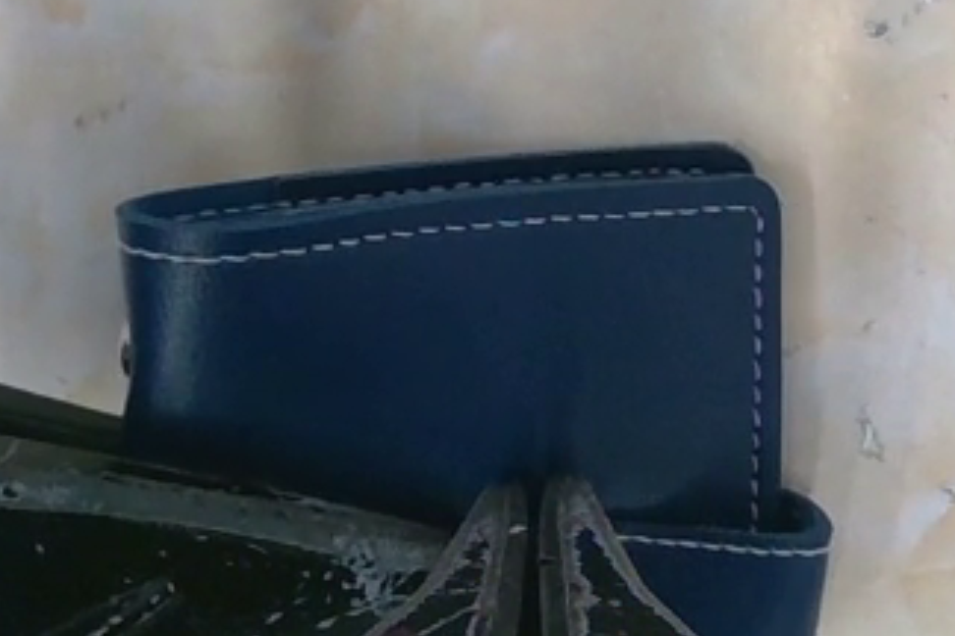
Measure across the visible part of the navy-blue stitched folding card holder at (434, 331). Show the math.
Physical size ≈ 6.8 cm
Edge pixels: (194, 457), (780, 419)
Apparent size = √((780 − 194)² + (457 − 419)²) = 587 px
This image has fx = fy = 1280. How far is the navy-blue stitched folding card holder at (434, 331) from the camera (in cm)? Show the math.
Depth = focal length × physical size / apparent size = 1280 × 6.8 / 587 = 14.8 cm
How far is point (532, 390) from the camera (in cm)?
14.6
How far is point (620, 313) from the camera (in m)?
0.15
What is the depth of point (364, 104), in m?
0.17
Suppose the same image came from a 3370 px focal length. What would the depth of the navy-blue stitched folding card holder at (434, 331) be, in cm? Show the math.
Depth = focal length × physical size / apparent size = 3370 × 6.8 / 587 = 39.0 cm
